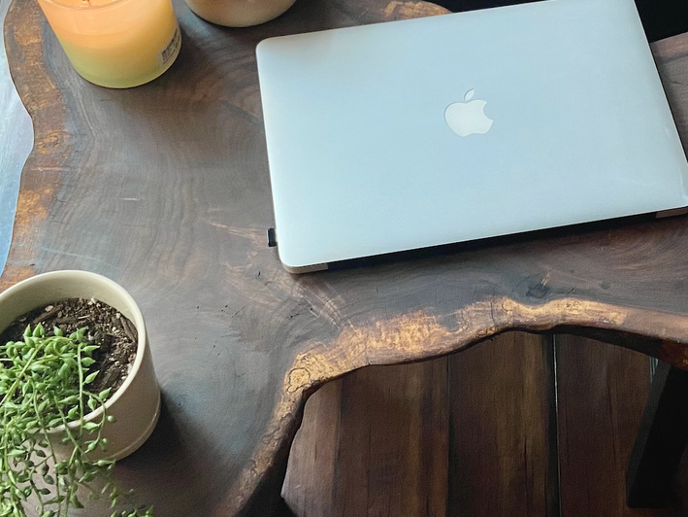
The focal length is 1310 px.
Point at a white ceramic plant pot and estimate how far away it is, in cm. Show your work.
Location: (139, 379)
Edges: (22, 281), (155, 424)
Apparent size = √((155 - 22)² + (424 - 281)²) = 195 px
Real size ≈ 12.8 cm
Distance = focal length · real size / apparent size = 1310 · 12.8 / 195 = 86.0 cm
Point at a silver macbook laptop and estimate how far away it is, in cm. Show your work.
Location: (464, 130)
Edges: (271, 152), (666, 105)
Apparent size = √((666 - 271)² + (152 - 105)²) = 398 px
Real size ≈ 30.6 cm
Distance = focal length · real size / apparent size = 1310 · 30.6 / 398 = 100.7 cm
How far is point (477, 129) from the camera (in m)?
1.005
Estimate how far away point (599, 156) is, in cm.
99.8
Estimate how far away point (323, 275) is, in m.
0.967
